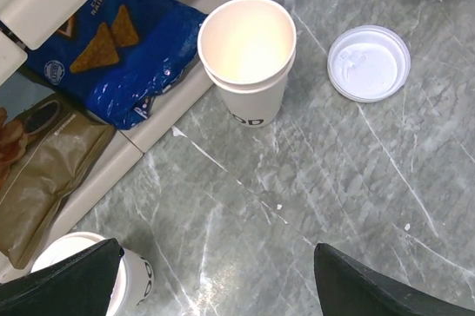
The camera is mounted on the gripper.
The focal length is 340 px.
Jaw opening for the lid seen at (x=370, y=62)? No need to be exact. Answer in a sentence.
The estimated width of the lid seen at (x=370, y=62) is 0.09 m.

Between the cup seen at (x=245, y=46) and the lid seen at (x=370, y=62), which is nearer the lens? Answer in a sentence.
The lid seen at (x=370, y=62) and the cup seen at (x=245, y=46) differ in depth, and the closer of them is the cup.

